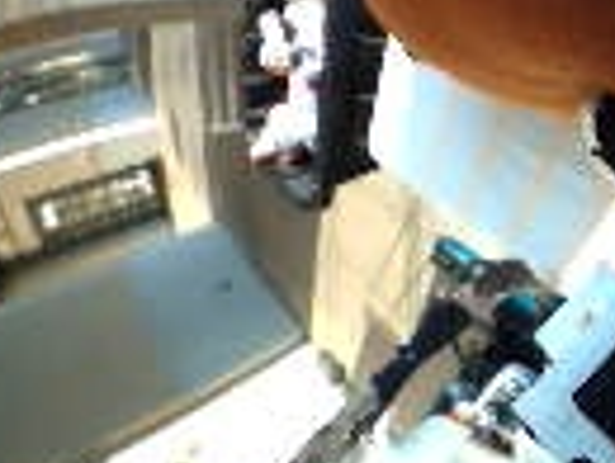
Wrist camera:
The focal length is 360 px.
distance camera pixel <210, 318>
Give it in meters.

3.59

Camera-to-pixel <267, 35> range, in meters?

0.74

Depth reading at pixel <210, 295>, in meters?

3.79

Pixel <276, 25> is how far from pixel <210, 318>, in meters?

3.25

